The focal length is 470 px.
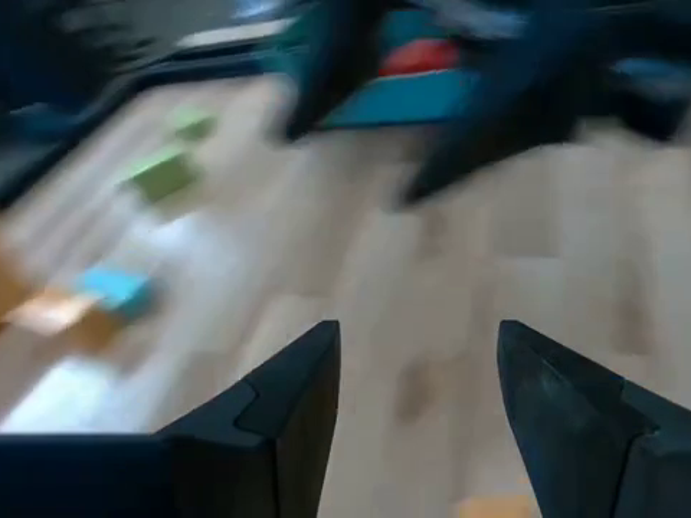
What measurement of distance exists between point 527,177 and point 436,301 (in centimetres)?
12.8

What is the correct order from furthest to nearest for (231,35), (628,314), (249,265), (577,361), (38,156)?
(231,35), (38,156), (249,265), (628,314), (577,361)

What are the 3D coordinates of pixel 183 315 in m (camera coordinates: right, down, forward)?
(-0.111, 0.039, 0.332)

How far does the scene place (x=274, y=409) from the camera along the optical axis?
0.216 feet

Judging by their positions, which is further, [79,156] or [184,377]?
[79,156]

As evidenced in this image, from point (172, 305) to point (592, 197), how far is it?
0.989 feet

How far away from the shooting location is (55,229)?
464 millimetres

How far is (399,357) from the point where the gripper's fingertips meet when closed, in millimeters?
155

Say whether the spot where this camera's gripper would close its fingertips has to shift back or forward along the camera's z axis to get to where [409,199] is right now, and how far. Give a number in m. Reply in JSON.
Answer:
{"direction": "forward", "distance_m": 0.042}

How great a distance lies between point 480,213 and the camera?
32.1 centimetres

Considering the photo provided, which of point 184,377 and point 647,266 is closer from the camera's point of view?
point 647,266

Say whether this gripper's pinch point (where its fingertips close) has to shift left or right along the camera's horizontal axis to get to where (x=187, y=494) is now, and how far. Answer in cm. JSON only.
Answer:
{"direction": "left", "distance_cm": 3.1}

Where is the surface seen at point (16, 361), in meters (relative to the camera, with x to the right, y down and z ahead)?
(-0.232, 0.073, 0.346)

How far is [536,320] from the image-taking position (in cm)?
25.1

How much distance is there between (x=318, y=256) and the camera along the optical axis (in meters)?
0.335

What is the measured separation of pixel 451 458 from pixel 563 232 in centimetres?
16.0

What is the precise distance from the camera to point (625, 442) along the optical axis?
0.191 ft

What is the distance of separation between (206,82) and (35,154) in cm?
21.9

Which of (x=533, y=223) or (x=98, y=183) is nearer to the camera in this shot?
(x=533, y=223)

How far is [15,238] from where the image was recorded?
0.474 meters

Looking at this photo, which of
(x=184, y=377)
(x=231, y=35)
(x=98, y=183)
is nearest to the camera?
(x=184, y=377)

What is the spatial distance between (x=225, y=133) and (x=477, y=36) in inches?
15.29

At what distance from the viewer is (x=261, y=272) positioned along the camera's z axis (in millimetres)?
341

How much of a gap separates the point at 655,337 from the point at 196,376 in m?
0.259

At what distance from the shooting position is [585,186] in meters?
0.311

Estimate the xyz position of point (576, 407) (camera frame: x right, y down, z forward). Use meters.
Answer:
(0.036, 0.023, 0.070)

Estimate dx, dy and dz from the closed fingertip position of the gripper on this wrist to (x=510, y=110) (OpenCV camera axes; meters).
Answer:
(0.033, -0.067, 0.035)
